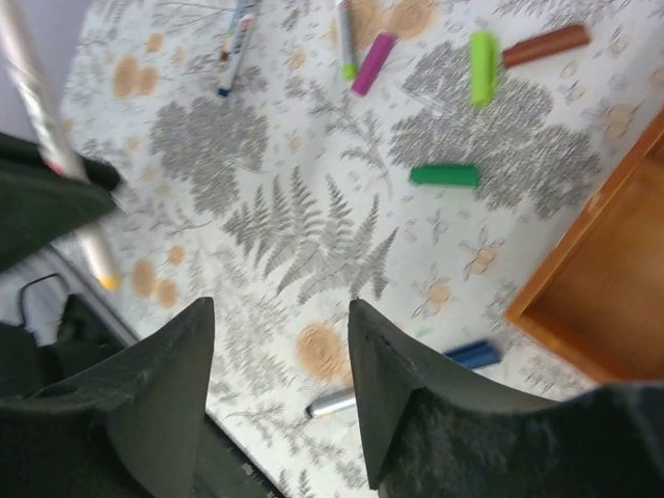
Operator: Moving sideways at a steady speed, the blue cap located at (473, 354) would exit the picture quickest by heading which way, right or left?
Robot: Right
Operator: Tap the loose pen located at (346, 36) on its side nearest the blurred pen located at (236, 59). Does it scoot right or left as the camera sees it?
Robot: Right
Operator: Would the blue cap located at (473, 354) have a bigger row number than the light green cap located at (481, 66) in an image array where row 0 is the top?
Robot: Yes
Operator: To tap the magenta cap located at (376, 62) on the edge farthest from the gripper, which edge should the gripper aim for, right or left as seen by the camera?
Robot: Right
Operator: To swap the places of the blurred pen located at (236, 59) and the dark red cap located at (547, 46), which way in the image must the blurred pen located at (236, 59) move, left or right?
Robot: Right
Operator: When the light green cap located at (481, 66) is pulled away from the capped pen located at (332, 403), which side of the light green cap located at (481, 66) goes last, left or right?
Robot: Left
